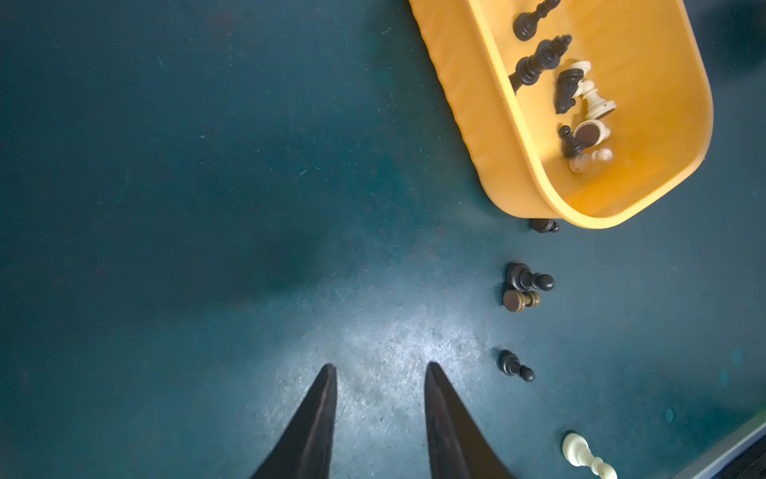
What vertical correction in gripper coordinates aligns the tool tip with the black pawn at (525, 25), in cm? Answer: Up 13.0 centimeters.
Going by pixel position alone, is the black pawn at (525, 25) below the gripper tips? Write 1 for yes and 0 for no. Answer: 0.
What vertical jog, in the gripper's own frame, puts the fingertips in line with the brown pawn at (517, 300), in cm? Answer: Down 4.2 centimeters.
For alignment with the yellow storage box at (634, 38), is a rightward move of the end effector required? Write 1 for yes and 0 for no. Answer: 1
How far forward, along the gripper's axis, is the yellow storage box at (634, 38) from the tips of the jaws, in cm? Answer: 17.9 centimeters.
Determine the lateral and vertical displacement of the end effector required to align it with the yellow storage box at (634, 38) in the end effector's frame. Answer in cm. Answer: Right 19.2 centimeters; up 11.9 centimeters.
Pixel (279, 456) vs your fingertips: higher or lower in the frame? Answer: Lower.
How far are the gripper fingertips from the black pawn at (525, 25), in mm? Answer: 261 millimeters.
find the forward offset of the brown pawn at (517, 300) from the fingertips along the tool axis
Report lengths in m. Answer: 0.093 meters.
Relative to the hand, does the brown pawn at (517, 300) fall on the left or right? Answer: Right.
